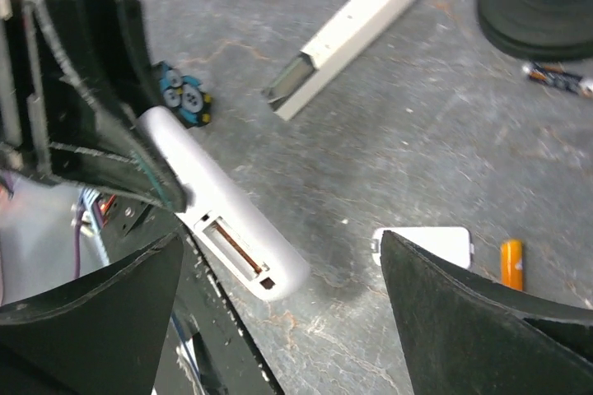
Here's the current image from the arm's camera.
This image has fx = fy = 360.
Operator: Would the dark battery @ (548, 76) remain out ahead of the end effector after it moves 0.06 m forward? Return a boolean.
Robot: True
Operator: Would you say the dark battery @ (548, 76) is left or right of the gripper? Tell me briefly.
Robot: I'd say right.
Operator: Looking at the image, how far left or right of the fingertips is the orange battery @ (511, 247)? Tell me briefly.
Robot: About 0.132 m right.
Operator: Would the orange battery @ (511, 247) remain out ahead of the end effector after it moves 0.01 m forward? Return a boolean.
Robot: True
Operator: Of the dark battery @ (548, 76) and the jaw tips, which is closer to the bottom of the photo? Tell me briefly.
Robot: The jaw tips are closer to the bottom edge than the dark battery @ (548, 76).
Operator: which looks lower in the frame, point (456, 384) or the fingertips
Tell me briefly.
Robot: Point (456, 384) is lower in the frame.
